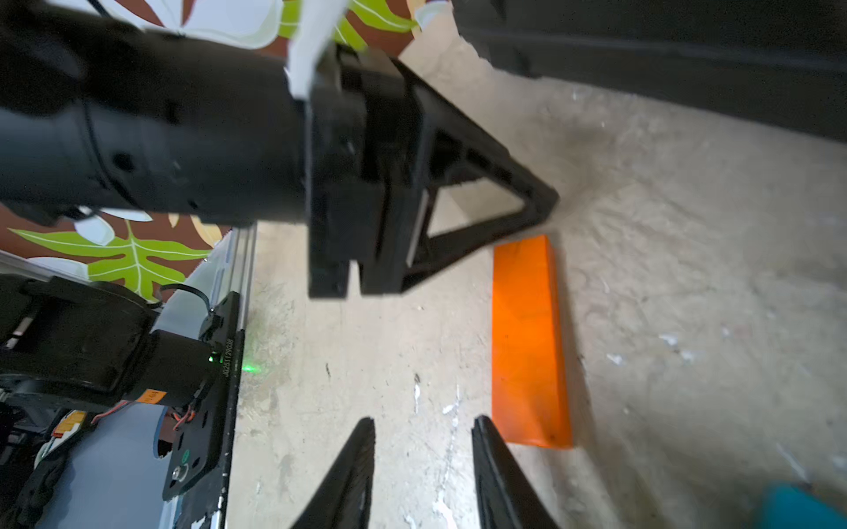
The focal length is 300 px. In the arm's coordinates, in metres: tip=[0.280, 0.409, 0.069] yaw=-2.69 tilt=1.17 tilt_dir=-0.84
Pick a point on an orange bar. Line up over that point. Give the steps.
Orange bar: pixel (530, 414)
Where the gripper would land: (494, 452)
Offset right in the picture ≈ 0.023 m
Offset up in the picture ≈ 0.010 m
Picture right, in the arm's axes = (cos(yaw), sin(yaw)) = (cos(-2.69), sin(-2.69)) = (-0.900, -0.436)
Picture up, in the arm's axes = (-sin(yaw), cos(yaw)) = (0.436, -0.900)
Move = offset right * picture right + offset up * picture up = 0.023 * (-0.900, -0.436) + 0.010 * (0.436, -0.900) = (-0.016, -0.019) m
Target = tip + move = (0.280, 0.409) + (-0.016, -0.019) = (0.264, 0.390) m
Length of the move = sqrt((-0.016)^2 + (-0.019)^2) = 0.025 m
Lined up already (within 0.02 m)? 0.025 >= 0.02, so no
